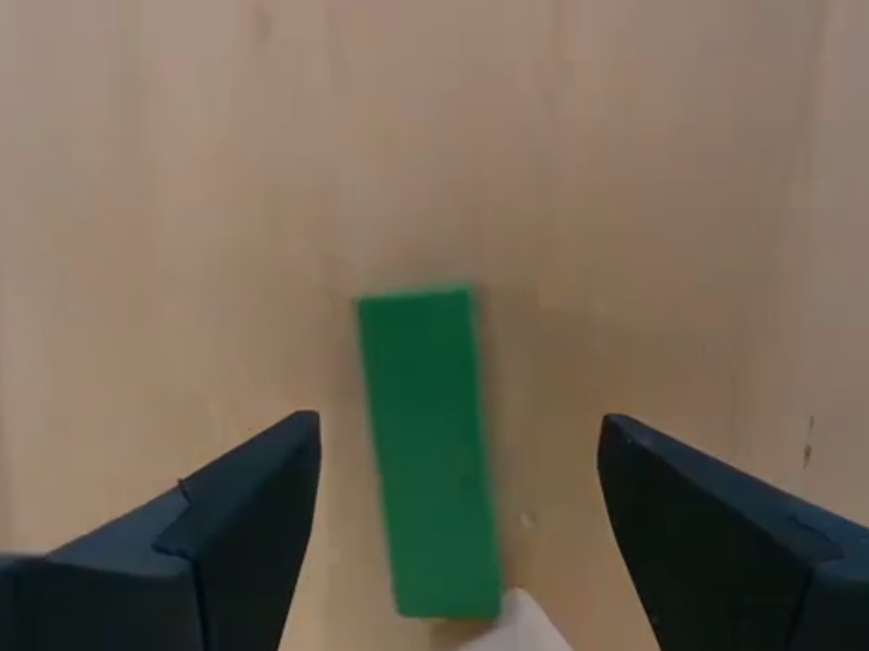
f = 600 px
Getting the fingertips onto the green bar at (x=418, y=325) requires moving 0.01 m left, 0.01 m up and 0.03 m forward.
